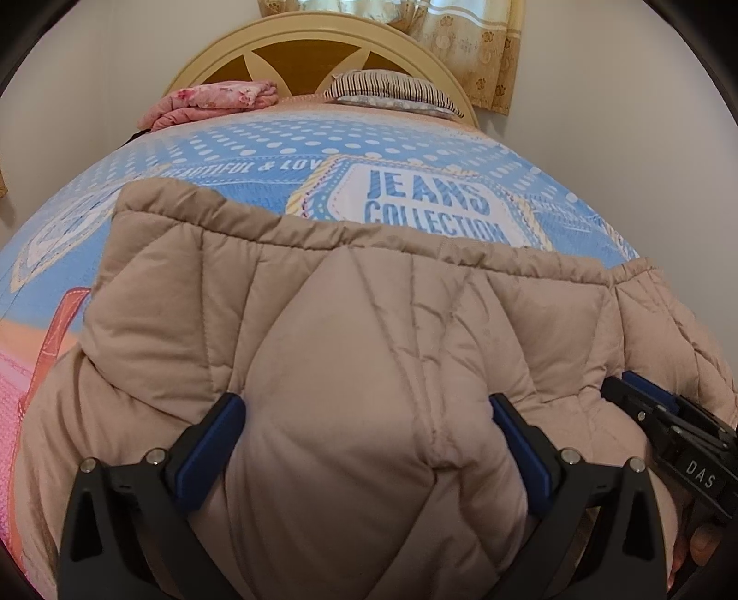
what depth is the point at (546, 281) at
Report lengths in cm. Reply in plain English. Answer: 13.4 centimeters or so.
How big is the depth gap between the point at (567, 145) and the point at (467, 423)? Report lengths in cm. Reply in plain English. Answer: It's 109.9 centimeters farther away.
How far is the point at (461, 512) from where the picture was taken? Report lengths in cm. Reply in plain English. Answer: About 6.9 centimeters from the camera.
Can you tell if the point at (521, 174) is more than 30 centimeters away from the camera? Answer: Yes.
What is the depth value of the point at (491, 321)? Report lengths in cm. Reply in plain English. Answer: Maybe 11.6 centimeters.
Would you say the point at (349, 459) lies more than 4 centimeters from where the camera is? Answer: Yes.
